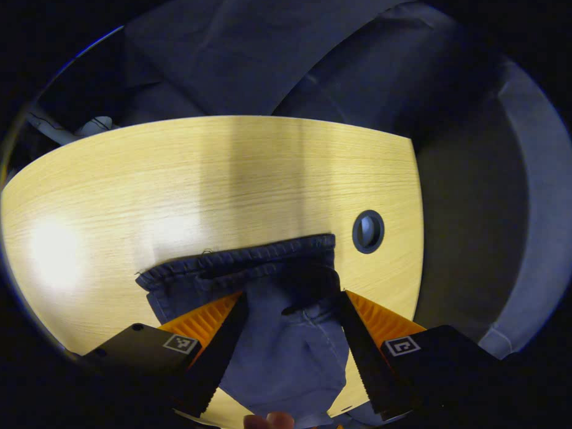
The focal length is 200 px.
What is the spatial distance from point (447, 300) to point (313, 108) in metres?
0.579

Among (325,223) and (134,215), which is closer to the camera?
(134,215)

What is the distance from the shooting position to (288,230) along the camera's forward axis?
0.713 feet

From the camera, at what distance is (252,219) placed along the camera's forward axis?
8.00 inches

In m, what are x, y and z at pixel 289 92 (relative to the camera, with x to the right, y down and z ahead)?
(0.004, -0.355, 0.416)

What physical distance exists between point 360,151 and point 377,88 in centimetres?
19.2

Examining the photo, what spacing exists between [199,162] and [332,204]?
165 mm

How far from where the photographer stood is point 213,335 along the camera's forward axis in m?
0.082

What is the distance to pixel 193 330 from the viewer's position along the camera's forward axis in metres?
0.084

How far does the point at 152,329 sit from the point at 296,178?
21.0cm

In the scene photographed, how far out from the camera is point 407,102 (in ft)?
0.799

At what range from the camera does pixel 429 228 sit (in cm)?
27.6

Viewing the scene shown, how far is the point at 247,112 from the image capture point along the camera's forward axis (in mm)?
538

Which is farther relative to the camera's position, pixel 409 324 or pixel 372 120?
pixel 372 120

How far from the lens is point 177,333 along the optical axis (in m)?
0.077

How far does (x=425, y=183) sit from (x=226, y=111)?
632 mm

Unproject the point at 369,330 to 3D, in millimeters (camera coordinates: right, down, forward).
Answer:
(44, 71, 82)

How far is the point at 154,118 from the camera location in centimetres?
63.5

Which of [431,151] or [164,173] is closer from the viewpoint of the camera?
[164,173]

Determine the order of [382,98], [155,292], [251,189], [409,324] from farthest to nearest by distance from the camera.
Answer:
[382,98]
[251,189]
[155,292]
[409,324]

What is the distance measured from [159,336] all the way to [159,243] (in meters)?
0.127

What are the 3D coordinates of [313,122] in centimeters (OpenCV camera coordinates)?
(3.4, -13.8, 23.1)

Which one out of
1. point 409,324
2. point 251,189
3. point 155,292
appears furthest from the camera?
point 251,189
